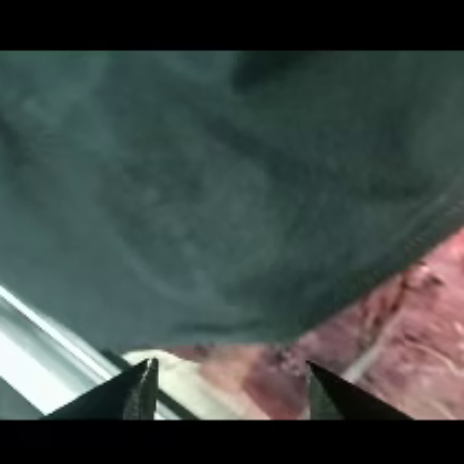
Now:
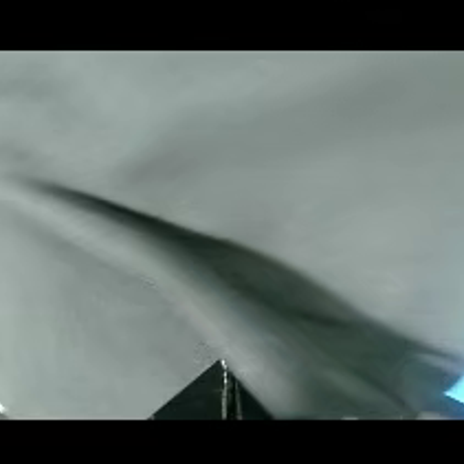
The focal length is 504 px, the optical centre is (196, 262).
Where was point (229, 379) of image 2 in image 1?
on the gripper
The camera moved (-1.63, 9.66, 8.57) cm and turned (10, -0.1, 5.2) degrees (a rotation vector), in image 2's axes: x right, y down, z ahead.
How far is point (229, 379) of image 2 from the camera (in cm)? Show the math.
In image 1: it moves with the camera, so can't triangulate
Depth by eye ≈ 14.0 cm
